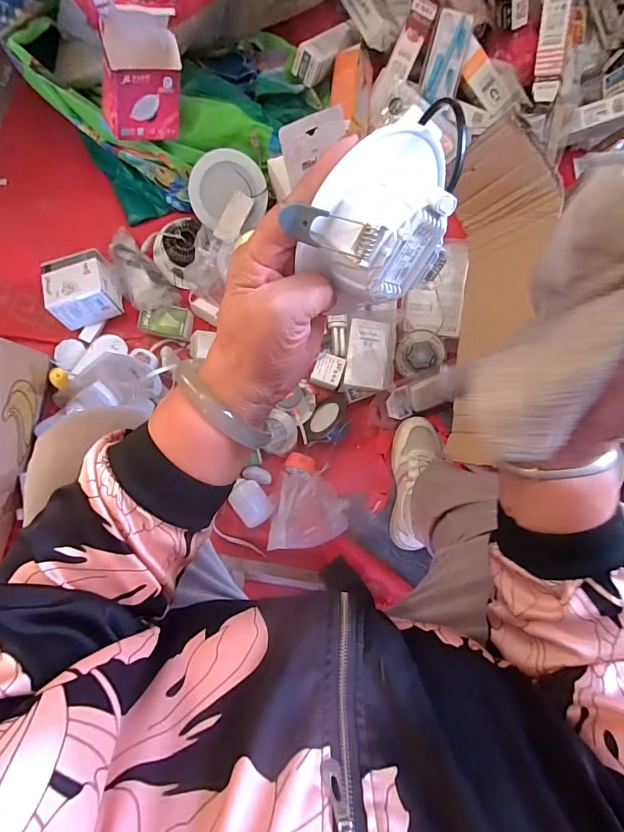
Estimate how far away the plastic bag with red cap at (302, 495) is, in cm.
75.0
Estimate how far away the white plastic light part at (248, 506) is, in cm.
75.4
